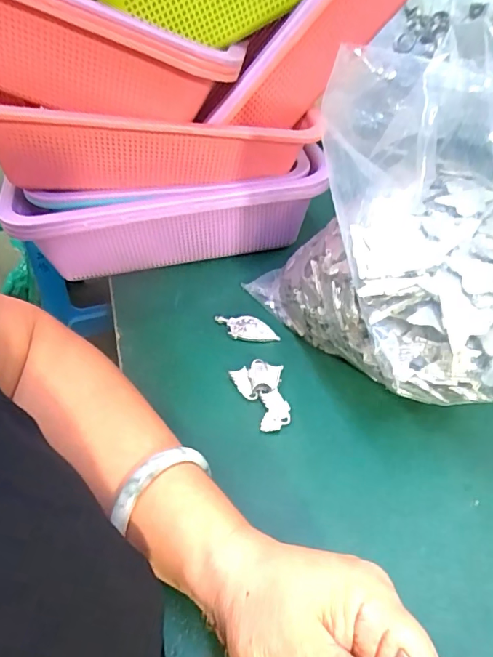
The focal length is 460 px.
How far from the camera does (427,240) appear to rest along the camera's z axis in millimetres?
296

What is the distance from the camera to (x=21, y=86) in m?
0.348

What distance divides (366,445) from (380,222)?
0.154 meters

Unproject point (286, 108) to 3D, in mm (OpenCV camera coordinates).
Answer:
(36, -197, 415)

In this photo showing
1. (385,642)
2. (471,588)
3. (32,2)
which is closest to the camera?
(385,642)

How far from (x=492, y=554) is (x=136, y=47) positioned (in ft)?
1.276

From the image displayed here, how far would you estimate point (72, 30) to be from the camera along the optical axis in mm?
307

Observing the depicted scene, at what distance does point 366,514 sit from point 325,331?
0.136m

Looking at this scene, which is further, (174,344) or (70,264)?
(70,264)

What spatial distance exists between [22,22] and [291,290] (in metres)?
0.268

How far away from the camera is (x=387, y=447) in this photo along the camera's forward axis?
1.054ft

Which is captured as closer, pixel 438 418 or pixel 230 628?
pixel 230 628

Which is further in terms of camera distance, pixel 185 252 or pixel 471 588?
pixel 185 252

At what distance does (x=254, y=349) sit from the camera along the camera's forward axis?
0.394 m

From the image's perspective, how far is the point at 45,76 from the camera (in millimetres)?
340

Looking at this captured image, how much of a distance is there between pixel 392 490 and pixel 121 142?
325mm

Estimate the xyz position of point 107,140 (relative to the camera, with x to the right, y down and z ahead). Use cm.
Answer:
(-10.9, -14.8, 36.4)

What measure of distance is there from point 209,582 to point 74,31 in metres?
0.342

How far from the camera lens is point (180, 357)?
0.385 meters

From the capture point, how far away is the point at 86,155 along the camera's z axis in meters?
0.376

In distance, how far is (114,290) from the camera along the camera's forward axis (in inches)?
18.14

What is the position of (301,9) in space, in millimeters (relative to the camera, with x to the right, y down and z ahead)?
(43, -250, 363)

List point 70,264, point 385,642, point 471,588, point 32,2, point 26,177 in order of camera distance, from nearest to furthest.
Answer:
point 385,642
point 471,588
point 32,2
point 26,177
point 70,264
